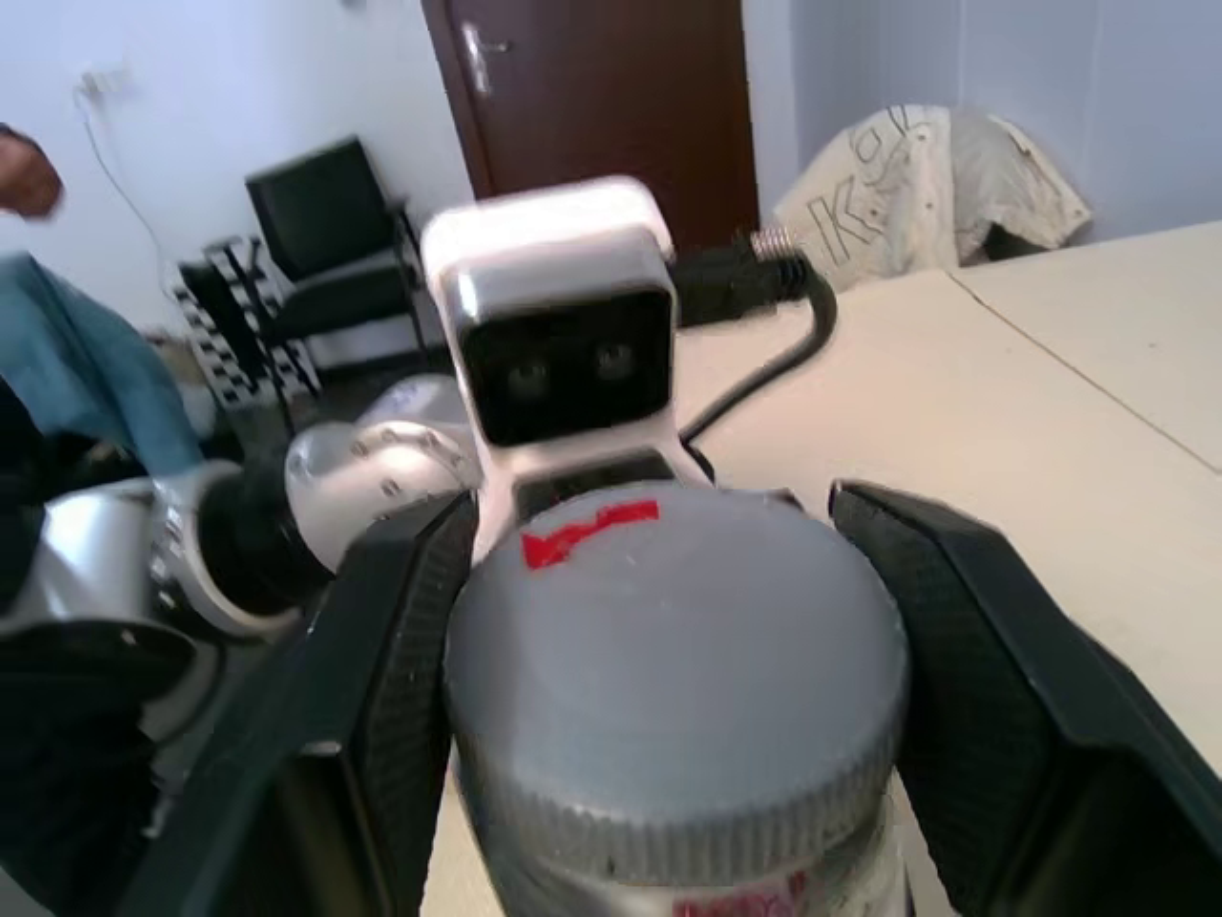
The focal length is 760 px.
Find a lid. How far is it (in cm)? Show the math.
Position in the image: (676, 663)
Edge pixels: (446, 664), (901, 706)
Apparent span = √((901 - 446)² + (706 - 664)²) = 457 px
True span ≈ 4.5 cm
Depth = focal length × true span / apparent span = 760 × 4.5 / 457 = 7.5 cm
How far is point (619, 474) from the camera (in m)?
0.168
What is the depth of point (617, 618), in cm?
7.7
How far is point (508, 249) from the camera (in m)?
0.133
